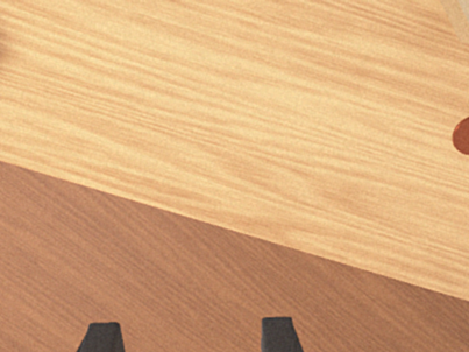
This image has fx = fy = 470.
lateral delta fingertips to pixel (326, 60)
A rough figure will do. 6cm right
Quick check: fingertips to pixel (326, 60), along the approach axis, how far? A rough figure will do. 12cm
